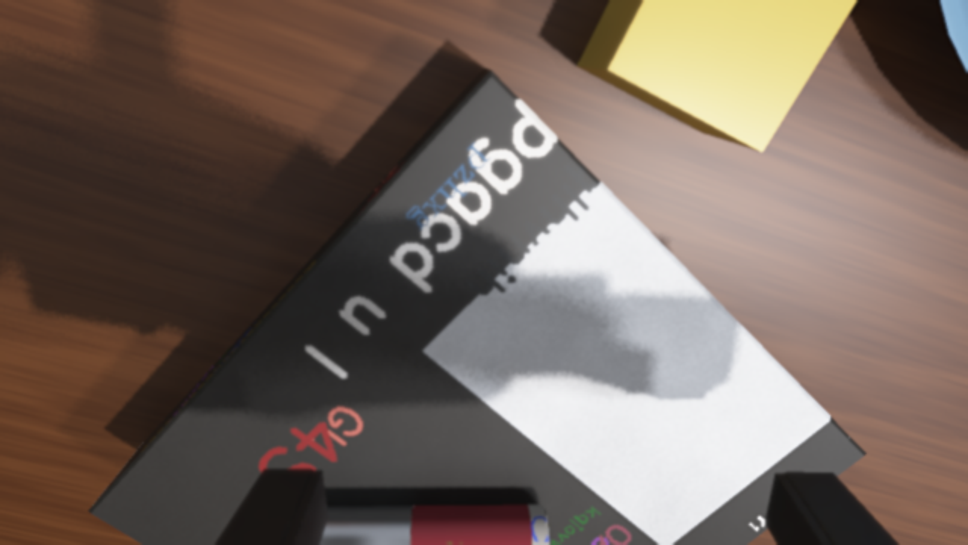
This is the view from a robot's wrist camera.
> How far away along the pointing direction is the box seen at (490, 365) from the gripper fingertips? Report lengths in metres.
Roughly 0.03 metres
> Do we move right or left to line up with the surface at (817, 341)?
Right
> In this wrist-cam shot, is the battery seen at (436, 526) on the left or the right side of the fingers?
Left
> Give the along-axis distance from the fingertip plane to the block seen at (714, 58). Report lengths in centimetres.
Roughly 3 centimetres
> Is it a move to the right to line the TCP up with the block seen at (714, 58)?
Yes
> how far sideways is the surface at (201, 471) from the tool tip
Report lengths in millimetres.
Left: 72 millimetres
